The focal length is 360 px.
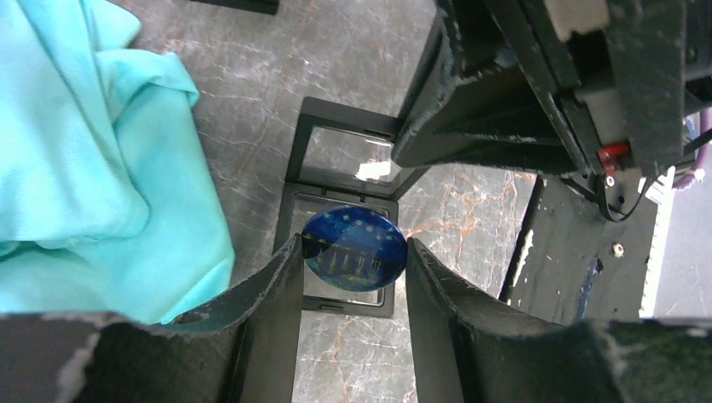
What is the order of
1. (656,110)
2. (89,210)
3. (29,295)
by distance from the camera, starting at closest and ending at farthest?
(656,110)
(29,295)
(89,210)

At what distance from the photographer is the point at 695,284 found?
1.013 ft

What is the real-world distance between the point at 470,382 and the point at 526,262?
0.223 metres

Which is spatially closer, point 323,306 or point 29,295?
point 29,295

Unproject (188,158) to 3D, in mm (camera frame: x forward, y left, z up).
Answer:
(195, 93, 24)

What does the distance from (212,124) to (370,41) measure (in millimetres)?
129

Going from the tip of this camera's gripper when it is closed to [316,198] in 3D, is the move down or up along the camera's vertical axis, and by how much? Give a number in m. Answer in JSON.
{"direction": "up", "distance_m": 0.021}

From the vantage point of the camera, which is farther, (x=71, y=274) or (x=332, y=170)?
(x=332, y=170)

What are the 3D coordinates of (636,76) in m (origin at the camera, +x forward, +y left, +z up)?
(0.069, -0.053, 0.024)

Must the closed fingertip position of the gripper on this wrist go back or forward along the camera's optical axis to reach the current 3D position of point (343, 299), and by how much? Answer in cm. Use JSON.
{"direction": "forward", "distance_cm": 4.5}

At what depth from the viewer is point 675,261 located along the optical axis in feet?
1.010

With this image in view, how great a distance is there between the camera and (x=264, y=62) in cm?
23.6

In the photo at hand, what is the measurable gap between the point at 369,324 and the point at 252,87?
0.165m

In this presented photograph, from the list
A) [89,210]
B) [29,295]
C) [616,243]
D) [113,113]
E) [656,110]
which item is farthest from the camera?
[616,243]

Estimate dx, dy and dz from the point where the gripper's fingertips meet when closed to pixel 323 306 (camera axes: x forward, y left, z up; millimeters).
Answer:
(44, 18, -37)

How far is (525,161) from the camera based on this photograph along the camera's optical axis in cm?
13.9

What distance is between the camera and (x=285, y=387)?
0.338 feet

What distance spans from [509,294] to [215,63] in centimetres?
24.9

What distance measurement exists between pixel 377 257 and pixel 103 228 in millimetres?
124

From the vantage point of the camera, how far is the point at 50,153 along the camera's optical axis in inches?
5.98

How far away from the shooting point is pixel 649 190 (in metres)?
0.316

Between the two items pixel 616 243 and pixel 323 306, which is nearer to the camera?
pixel 323 306

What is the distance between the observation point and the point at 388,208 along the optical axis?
0.221 metres

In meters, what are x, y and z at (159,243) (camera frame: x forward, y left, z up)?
(0.183, 0.103, -0.021)

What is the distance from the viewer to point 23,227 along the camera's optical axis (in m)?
0.138

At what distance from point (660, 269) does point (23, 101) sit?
429 millimetres

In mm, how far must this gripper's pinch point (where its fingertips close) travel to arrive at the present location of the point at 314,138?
60
